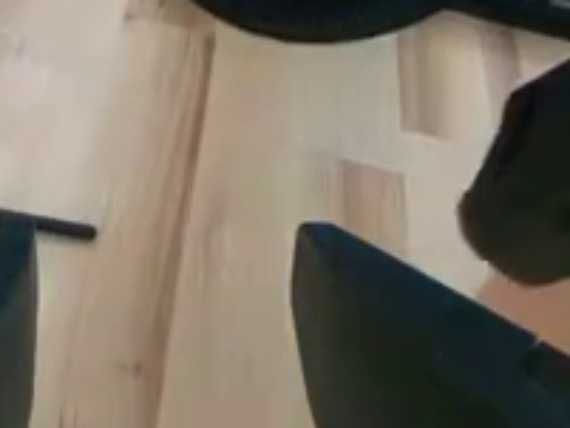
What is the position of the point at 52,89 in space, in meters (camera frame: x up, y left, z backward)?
(0.054, 0.101, -0.388)

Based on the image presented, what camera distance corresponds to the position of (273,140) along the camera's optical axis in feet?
1.35

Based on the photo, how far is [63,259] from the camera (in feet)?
1.11

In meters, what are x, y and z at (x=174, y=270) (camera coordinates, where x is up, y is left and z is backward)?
(-0.022, 0.043, -0.353)

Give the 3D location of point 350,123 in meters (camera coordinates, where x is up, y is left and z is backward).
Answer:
(0.042, -0.028, -0.435)

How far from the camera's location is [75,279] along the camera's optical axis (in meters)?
0.34

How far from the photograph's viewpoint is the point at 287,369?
344mm

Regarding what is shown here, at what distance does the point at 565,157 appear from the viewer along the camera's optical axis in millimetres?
158

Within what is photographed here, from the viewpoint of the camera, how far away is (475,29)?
51.1 cm

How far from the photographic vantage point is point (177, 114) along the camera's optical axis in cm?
40.4

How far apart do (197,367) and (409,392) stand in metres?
0.26

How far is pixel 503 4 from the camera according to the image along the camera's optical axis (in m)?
0.52

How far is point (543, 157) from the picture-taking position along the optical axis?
164 mm
